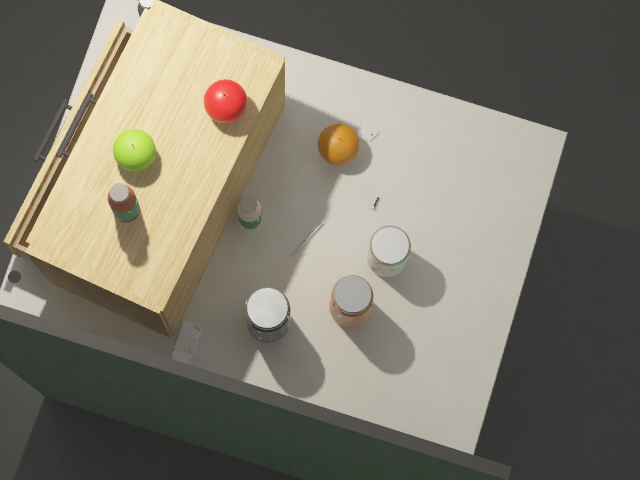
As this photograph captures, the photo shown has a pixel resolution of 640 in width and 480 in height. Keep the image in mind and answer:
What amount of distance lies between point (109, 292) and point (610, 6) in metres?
1.813

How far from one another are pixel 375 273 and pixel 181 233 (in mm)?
432

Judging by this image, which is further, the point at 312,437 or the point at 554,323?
the point at 554,323

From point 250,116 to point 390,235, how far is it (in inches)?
13.41

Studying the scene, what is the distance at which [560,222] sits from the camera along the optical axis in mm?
3819

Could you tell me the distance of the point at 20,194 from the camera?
380.6cm

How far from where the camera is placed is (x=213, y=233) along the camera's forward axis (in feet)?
9.169

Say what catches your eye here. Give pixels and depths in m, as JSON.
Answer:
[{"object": "key", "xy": [367, 130], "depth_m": 2.967}]

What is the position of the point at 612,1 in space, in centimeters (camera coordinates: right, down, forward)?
(72.8, -59.4, 394.2)

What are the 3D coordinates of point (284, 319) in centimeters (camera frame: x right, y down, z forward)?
(-6.1, 13.8, 274.1)

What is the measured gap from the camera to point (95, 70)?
9.353ft

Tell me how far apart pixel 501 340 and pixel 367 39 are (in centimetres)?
124.0

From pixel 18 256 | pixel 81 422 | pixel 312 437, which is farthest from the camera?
pixel 81 422

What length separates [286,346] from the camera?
288.1 centimetres

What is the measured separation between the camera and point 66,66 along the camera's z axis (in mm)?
3877

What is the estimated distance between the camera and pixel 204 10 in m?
3.914

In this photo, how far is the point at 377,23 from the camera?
391.7cm

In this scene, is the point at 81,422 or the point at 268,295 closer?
the point at 268,295
